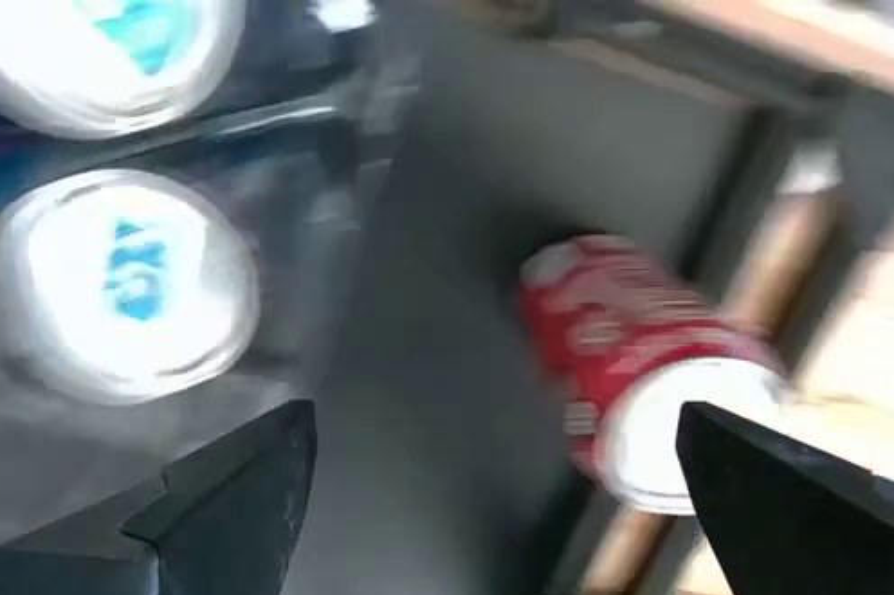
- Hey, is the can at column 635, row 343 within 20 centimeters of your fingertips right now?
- Yep.
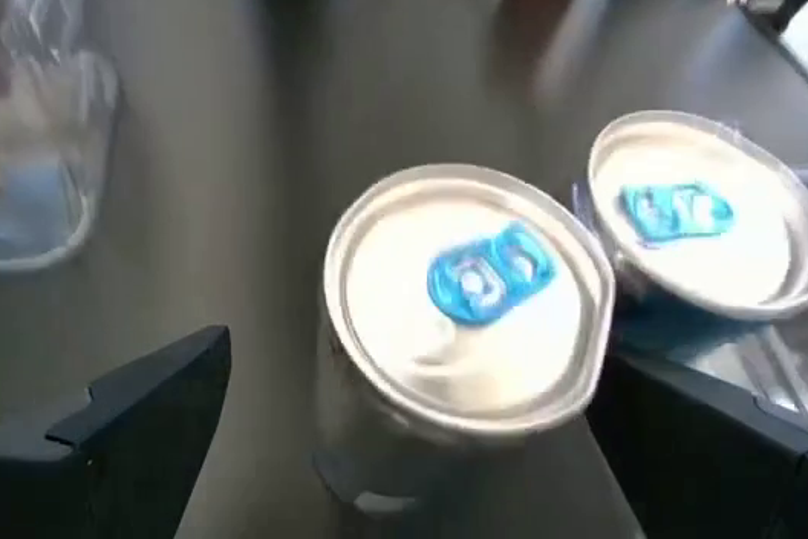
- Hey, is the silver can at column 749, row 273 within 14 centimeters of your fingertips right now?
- Yep.
